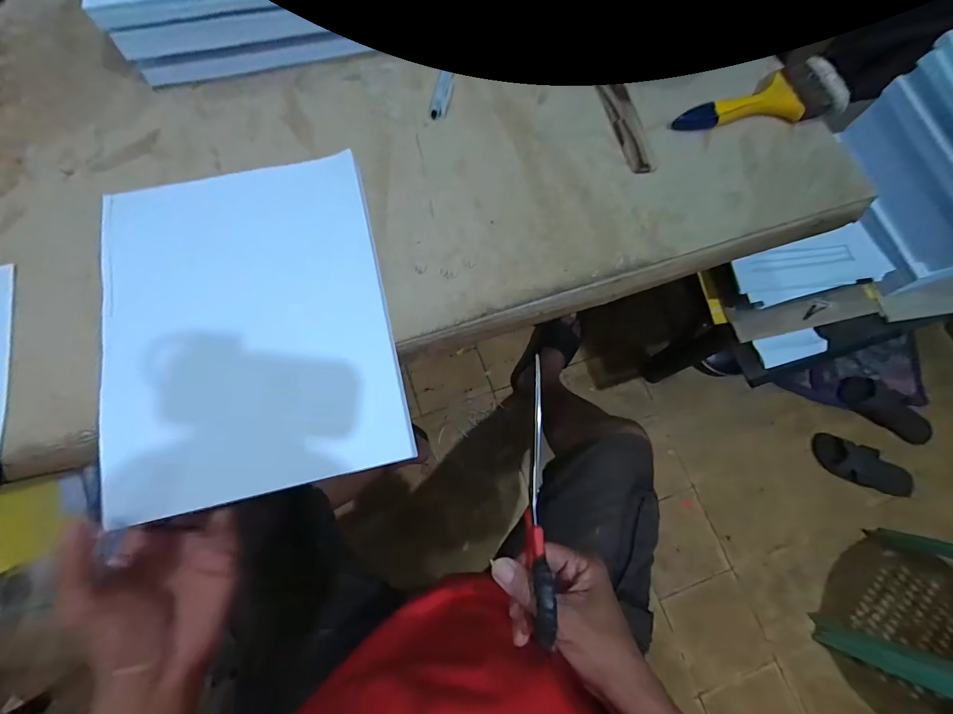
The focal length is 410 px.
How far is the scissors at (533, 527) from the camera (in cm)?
36.0
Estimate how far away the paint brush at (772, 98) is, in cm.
40.6
